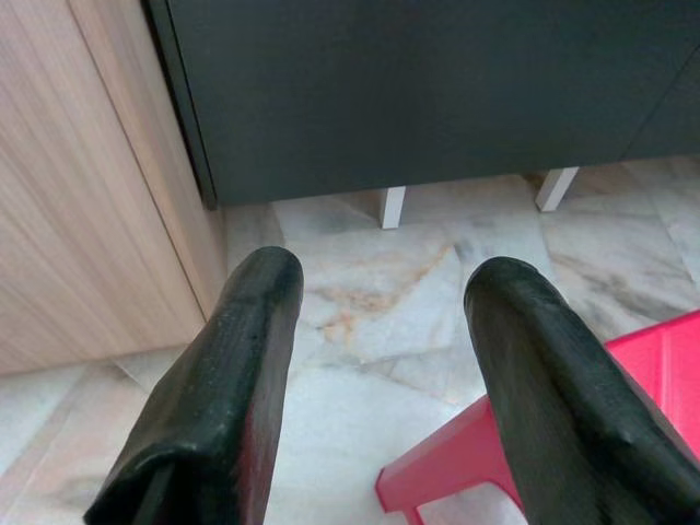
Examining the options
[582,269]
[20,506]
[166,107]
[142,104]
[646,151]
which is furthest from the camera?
[582,269]

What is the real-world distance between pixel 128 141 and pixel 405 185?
486mm

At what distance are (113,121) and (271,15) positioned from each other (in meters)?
0.24

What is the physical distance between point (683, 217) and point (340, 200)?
870 millimetres

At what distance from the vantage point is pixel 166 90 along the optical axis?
1.837ft

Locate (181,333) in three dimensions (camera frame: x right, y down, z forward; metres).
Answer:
(-0.275, 0.116, 0.700)

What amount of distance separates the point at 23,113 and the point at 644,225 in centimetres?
123.5

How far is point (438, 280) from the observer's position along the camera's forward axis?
3.143 ft

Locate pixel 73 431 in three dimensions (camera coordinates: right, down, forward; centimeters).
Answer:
(-46.1, 28.2, 72.3)

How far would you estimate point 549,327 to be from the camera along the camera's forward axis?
0.07 meters

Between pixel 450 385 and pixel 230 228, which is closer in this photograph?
pixel 450 385

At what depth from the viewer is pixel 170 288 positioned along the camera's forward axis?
60.6 cm

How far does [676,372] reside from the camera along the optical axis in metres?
0.35

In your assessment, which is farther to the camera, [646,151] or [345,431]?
[646,151]

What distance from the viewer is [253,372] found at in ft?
0.20

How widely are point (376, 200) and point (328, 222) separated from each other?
139mm

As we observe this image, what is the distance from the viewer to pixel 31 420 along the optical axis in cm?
72.9

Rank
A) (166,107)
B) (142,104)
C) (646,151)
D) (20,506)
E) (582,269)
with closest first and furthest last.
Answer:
(142,104) < (166,107) < (20,506) < (646,151) < (582,269)

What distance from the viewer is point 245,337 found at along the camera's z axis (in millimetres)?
67

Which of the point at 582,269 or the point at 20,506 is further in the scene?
the point at 582,269

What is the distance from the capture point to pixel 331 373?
813mm

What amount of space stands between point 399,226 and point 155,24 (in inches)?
26.10

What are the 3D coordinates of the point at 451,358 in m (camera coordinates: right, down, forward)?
(0.181, 0.188, 0.847)
